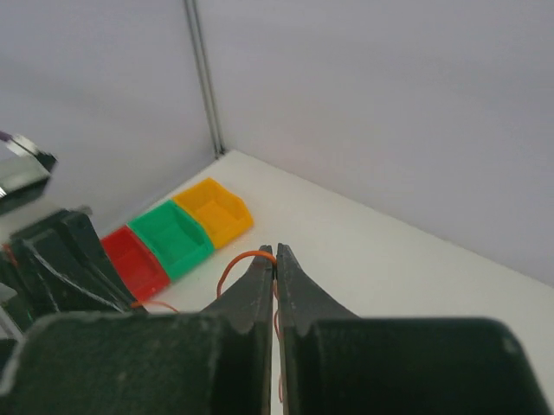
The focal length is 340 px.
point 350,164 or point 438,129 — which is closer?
point 438,129

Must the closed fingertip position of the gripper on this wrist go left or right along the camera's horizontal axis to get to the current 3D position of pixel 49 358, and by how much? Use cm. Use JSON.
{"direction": "left", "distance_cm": 2.0}

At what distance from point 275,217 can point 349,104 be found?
1.132ft

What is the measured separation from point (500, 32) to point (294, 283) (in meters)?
0.61

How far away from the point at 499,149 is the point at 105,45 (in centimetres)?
82.6

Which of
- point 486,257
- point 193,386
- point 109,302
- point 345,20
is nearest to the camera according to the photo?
point 193,386

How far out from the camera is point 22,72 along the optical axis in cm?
63.1

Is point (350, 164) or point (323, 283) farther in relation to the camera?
point (350, 164)

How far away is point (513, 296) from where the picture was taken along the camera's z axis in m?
0.74

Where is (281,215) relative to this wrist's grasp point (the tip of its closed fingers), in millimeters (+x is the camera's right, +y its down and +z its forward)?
(8, -12, 768)

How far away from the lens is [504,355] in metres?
0.03

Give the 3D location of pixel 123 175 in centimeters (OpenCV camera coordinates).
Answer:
(-42.6, -10.3, 91.6)

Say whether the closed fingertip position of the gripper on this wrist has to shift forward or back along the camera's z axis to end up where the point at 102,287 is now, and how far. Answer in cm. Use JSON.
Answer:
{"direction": "forward", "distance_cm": 13.2}

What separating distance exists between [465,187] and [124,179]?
33.22 inches

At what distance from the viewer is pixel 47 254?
0.852 feet

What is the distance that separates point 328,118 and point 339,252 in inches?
12.82

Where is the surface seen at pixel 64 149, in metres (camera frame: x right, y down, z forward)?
(-0.489, -0.147, 0.759)

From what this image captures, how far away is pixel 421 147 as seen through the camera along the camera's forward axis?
0.70m

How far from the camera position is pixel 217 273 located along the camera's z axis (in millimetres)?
779

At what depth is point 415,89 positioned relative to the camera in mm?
639

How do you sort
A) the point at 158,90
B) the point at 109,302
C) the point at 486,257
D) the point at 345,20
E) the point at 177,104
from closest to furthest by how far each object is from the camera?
the point at 109,302 → the point at 345,20 → the point at 486,257 → the point at 158,90 → the point at 177,104

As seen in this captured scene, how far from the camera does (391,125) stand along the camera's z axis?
0.72m

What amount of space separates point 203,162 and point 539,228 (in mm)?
927

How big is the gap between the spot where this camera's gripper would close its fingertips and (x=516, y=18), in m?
0.57

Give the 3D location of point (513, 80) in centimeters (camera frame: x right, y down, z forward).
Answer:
(37.5, -21.3, 53.4)

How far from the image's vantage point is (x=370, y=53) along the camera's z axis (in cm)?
65.5

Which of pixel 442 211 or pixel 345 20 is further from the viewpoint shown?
pixel 442 211
